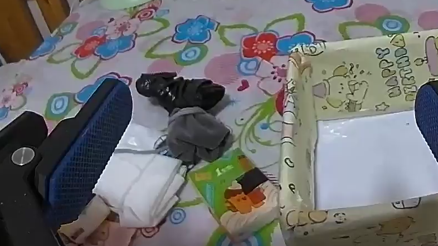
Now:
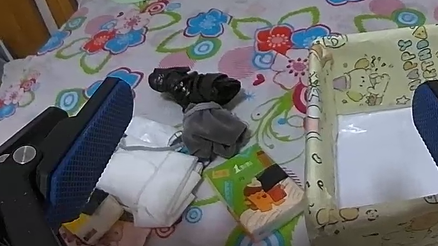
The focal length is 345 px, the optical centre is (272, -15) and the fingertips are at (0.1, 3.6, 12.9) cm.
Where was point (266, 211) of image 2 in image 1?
[245, 213]
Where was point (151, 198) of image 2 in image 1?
[136, 199]
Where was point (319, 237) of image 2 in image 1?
[290, 239]
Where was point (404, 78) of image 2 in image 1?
[382, 85]
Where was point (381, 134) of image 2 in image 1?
[363, 139]
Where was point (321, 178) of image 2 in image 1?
[294, 181]
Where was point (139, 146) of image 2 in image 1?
[125, 149]
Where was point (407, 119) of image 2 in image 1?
[387, 125]
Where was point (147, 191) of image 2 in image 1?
[132, 192]
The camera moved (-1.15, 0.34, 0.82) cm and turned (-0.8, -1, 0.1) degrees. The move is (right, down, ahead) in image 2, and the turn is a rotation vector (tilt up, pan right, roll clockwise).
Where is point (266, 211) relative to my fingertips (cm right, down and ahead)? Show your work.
In image 1: (245, 213)
Lens distortion: too large to triangulate
Depth ≈ 21.0 cm
Right of the camera ≈ -0.5 cm
Down from the camera ≈ 16.4 cm
Offset = (right, down, depth) - fingertips = (-0.5, 16.4, 21.0) - (0.1, 3.6, 12.9) = (-0.6, 12.8, 8.1) cm
Would the fingertips close on that exact spot? no
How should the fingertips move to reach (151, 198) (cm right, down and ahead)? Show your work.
In image 1: (136, 199)
Lens distortion: too large to triangulate
Depth ≈ 22.4 cm
Right of the camera ≈ -9.6 cm
Down from the camera ≈ 17.1 cm
Offset = (right, down, depth) - fingertips = (-9.6, 17.1, 22.4) - (0.1, 3.6, 12.9) = (-9.7, 13.5, 9.5) cm
Would the fingertips close on that exact spot? no
